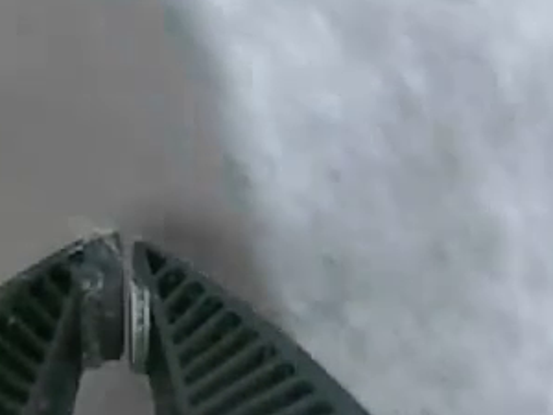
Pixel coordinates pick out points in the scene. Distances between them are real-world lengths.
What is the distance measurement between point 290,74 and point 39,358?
0.09 m

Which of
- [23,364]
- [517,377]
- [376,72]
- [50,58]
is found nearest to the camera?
[23,364]

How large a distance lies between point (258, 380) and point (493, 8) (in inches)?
4.86

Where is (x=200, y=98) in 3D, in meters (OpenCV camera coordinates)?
(-0.016, -0.023, 0.172)

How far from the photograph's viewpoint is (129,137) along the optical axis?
0.17 meters

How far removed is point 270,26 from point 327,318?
0.219ft

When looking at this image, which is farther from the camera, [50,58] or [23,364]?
[50,58]

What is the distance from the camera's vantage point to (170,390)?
0.340ft

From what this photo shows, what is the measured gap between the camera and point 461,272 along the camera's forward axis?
0.20 meters

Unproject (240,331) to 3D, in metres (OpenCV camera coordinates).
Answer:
(-0.005, 0.016, 0.111)

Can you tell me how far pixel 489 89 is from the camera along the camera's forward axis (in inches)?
7.75

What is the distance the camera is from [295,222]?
0.19 m

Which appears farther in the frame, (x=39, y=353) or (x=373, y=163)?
(x=373, y=163)

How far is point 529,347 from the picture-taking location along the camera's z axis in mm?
215

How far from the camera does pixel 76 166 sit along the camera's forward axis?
0.17 meters

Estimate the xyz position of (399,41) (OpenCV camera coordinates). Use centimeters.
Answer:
(2.7, -3.7, 18.6)

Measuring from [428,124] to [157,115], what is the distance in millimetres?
63

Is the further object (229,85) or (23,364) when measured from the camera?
(229,85)

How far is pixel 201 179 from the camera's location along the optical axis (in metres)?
0.18

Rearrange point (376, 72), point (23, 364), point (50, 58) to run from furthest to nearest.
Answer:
point (376, 72)
point (50, 58)
point (23, 364)

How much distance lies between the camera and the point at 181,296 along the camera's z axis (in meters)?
0.12

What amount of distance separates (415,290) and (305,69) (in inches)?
2.31
